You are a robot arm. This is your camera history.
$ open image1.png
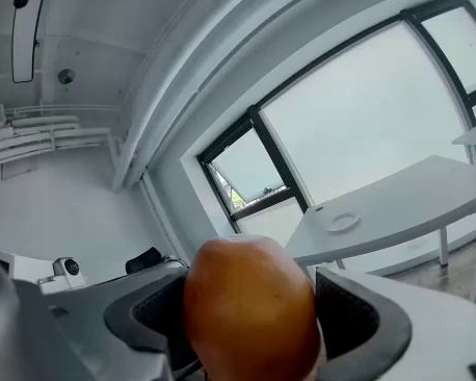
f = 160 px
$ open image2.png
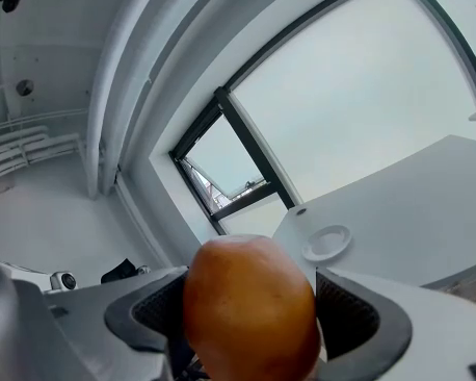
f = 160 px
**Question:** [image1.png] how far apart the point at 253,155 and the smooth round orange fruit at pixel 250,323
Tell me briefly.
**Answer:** Looks like 5.4 ft.

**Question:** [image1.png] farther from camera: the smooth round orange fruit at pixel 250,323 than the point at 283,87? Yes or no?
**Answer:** No

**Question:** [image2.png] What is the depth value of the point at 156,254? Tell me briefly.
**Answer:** The point at 156,254 sits about 5.8 ft away.

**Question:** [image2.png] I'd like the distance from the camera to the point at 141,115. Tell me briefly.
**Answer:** Roughly 3.9 ft from the viewpoint.

